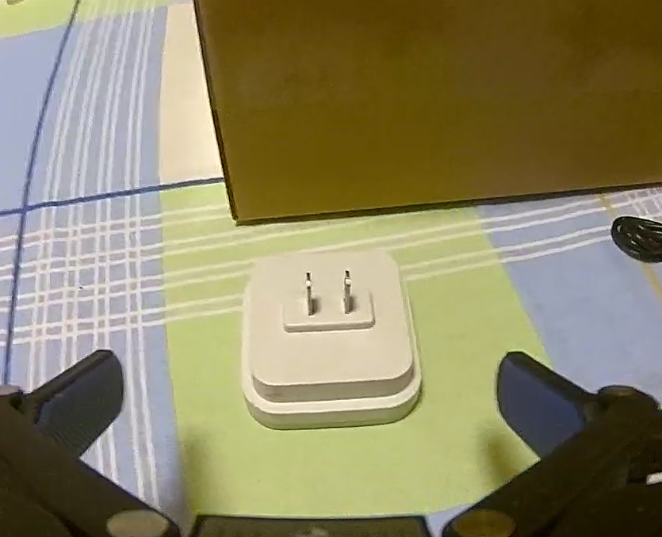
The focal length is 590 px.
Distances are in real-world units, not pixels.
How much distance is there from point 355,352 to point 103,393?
95mm

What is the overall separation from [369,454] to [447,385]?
0.041 m

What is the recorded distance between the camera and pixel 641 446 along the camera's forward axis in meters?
0.079

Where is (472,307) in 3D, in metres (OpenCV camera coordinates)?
(0.058, 0.017, 0.240)

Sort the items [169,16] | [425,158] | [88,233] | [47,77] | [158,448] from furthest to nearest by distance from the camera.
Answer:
[169,16] → [47,77] → [88,233] → [425,158] → [158,448]

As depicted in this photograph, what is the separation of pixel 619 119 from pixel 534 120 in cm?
4.4

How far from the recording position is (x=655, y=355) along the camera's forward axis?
0.225 metres

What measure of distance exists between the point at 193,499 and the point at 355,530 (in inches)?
5.85

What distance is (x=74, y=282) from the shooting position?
24.5 centimetres

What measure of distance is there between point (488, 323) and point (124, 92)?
23.4cm

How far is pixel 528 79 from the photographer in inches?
8.16

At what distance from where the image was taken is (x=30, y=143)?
0.292 metres

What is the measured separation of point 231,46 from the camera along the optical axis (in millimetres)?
183

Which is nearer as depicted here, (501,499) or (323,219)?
(501,499)

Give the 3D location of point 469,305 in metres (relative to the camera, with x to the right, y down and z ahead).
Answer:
(0.057, 0.016, 0.241)

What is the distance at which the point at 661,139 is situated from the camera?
0.805 ft

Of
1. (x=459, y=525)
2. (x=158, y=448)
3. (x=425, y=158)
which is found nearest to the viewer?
(x=459, y=525)

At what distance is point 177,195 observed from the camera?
0.273 meters

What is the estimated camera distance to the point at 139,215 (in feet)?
0.874

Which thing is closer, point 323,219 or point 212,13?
point 212,13

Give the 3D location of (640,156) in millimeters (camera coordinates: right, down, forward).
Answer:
(151, -51, 256)

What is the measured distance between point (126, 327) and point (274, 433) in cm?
7.7

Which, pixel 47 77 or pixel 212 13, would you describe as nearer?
pixel 212 13
